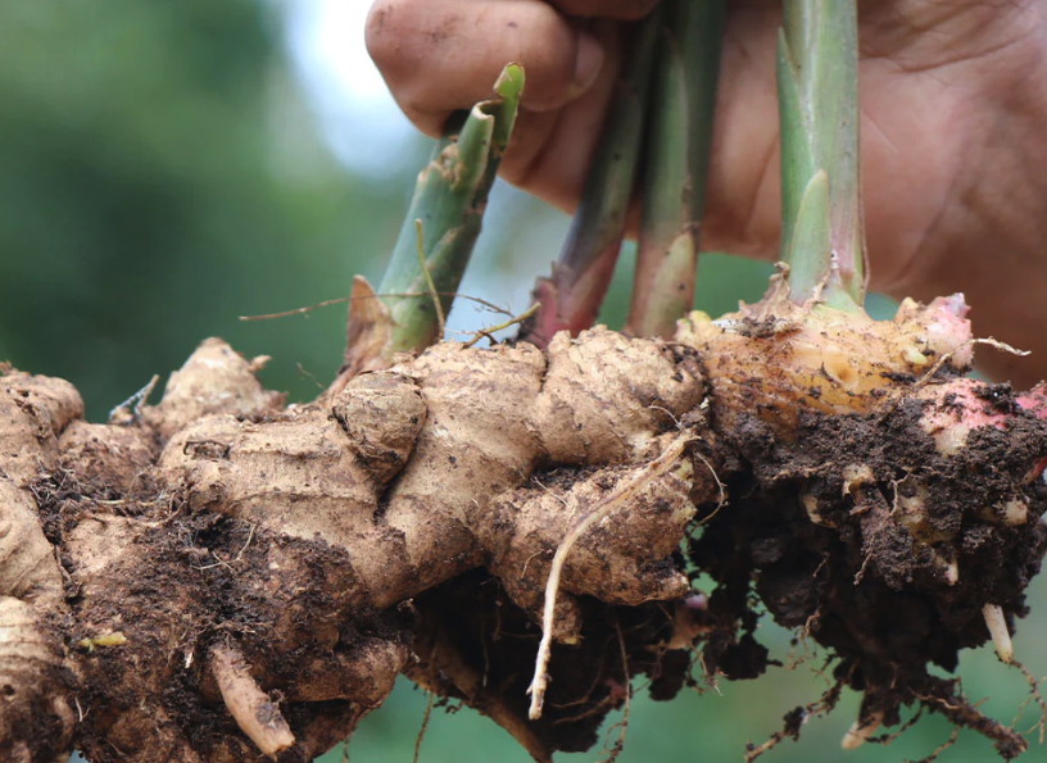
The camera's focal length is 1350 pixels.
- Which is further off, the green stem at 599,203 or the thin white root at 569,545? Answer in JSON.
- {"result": "green stem"}
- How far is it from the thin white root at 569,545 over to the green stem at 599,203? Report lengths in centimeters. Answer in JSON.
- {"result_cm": 7.3}
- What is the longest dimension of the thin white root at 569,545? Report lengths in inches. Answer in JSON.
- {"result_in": 1.6}
